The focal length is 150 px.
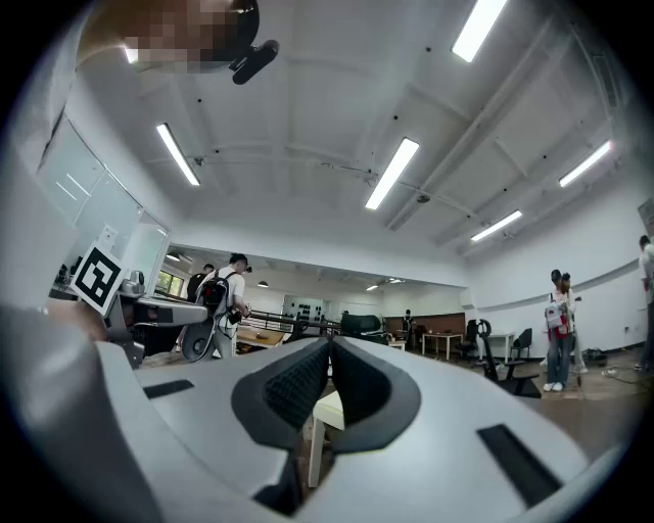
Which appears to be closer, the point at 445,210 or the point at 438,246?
the point at 445,210

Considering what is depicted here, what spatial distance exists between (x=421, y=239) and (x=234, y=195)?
4934mm

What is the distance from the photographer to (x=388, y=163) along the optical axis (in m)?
1.58

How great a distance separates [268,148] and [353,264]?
279.8 cm

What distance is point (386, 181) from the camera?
1791 millimetres

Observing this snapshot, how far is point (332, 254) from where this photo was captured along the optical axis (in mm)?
3211

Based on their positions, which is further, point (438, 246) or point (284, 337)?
point (438, 246)

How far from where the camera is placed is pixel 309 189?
3211 mm

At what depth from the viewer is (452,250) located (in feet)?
12.54

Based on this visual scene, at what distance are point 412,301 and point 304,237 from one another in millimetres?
4336

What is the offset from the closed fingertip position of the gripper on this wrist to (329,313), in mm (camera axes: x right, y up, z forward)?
(-50, -1573, 4597)

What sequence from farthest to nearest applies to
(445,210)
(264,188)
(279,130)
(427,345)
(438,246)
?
(427,345) > (438,246) > (264,188) > (445,210) > (279,130)

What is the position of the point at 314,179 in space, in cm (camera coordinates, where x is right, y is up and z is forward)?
(-35.2, 169.1, 293.1)

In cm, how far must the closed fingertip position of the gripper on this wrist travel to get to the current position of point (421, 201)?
253.1

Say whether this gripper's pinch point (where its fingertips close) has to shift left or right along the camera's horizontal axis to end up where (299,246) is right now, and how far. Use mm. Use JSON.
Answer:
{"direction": "left", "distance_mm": 645}

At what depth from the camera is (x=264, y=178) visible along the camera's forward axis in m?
2.98

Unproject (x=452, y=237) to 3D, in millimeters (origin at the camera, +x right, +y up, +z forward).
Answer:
(3082, 615, 3323)

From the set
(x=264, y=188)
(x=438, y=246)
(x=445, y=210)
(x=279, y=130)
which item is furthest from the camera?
(x=438, y=246)

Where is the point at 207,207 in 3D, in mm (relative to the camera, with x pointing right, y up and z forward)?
(-3023, 1317, 3071)

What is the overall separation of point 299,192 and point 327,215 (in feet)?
2.71

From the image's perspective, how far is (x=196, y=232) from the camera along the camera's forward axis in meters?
2.85

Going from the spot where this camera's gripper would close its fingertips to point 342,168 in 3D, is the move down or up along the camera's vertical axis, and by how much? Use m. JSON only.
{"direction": "up", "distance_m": 1.288}

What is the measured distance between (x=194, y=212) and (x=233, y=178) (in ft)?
4.37

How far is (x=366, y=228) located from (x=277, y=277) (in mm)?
3192

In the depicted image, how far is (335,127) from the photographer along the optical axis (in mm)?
1899

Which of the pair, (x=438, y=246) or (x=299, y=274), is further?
(x=299, y=274)

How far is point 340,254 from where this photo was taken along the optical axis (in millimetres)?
3245
